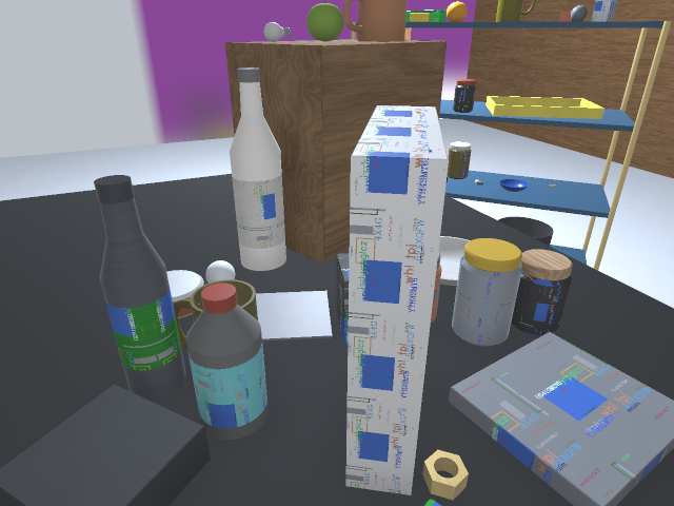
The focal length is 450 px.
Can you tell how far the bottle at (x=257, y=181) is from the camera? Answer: It's roughly 0.665m from the lens.
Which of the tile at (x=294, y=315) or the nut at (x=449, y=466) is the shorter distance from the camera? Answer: The nut is closer.
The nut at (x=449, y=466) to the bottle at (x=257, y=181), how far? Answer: 0.451m
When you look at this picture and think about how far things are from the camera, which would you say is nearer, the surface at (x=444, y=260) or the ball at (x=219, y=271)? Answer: That would be the ball at (x=219, y=271).
